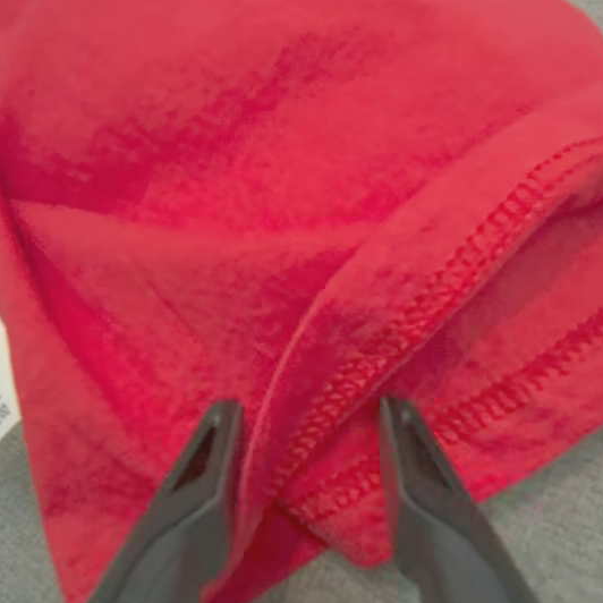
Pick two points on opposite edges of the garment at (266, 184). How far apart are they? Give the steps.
Actual size ≈ 14.0 cm
Opposite edges: (9, 339), (567, 3)
Apparent size = √((567 - 9)² + (339 - 3)²) = 651 px
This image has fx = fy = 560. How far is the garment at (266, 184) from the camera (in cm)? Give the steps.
Distance = focal length · actual size / apparent size = 560 · 14.0 / 651 = 12.0 cm
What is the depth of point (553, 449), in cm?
10.5
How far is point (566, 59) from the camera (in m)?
0.110
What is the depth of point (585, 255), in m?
0.103
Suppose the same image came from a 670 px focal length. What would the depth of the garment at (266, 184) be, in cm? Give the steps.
Distance = focal length · actual size / apparent size = 670 · 14.0 / 651 = 14.4 cm
